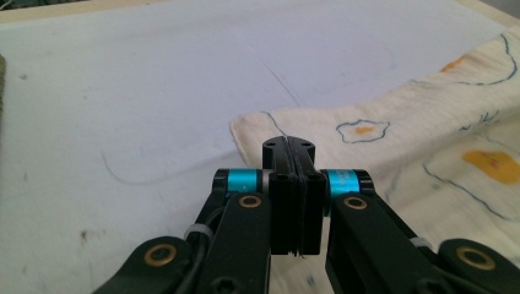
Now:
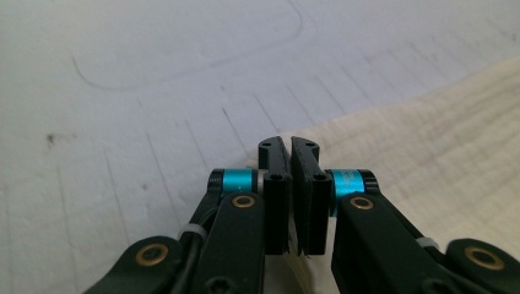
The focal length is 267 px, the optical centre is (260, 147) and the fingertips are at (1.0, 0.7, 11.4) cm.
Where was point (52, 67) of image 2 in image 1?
[85, 164]
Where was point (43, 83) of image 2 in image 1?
[77, 180]
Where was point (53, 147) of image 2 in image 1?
[86, 244]
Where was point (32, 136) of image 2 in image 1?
[68, 234]
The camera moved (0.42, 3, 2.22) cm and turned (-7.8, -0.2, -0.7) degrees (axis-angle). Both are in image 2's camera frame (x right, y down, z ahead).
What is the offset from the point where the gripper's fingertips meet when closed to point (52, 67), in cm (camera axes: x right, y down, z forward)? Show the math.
In image 1: (85, 164)
Lens distortion: small
With the camera's turn undone = (85, 164) rotated by (7.8, 0.2, 0.7) degrees = (86, 125)
Disparity in y = 125 - 67 = 58 px
Pixels from centre = 125 - 147 = -22 px
Depth = (focal length * move down - pixels from centre * move ahead) / disparity = (267 * 3 - (-22) * 2.22) / 58 = (801 - (-48.84)) / 58 = 849.84 / 58 = 14.7 cm
Right of the camera = (x - centre x) * depth / focal length = (52 - 260) * 14.7 / 267 = -11.5 cm
Down from the camera = (y - centre y) * depth / focal length = (67 - 147) * 14.7 / 267 = -4.4 cm
Offset = (right, down, depth) - fingertips = (-11.5, -4.4, 14.7) - (1.0, 0.7, 11.4) = (-12.5, -5.1, 3.3) cm
Would the fingertips close on that exact spot? no
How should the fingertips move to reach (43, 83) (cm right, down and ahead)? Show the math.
In image 1: (77, 180)
Lens distortion: small
With the camera's turn undone = (77, 180) rotated by (7.8, 0.2, 0.7) degrees = (79, 141)
Disparity in y = 141 - 83 = 58 px
Pixels from centre = 141 - 147 = -6 px
Depth = (focal length * move down - pixels from centre * move ahead) / disparity = (267 * 3 - (-6) * 2.22) / 58 = (801 - (-13.32)) / 58 = 814.32 / 58 = 14.0 cm
Right of the camera = (x - centre x) * depth / focal length = (43 - 260) * 14.0 / 267 = -11.4 cm
Down from the camera = (y - centre y) * depth / focal length = (83 - 147) * 14.0 / 267 = -3.4 cm
Offset = (right, down, depth) - fingertips = (-11.4, -3.4, 14.0) - (1.0, 0.7, 11.4) = (-12.4, -4.1, 2.6) cm
Would the fingertips close on that exact spot? no
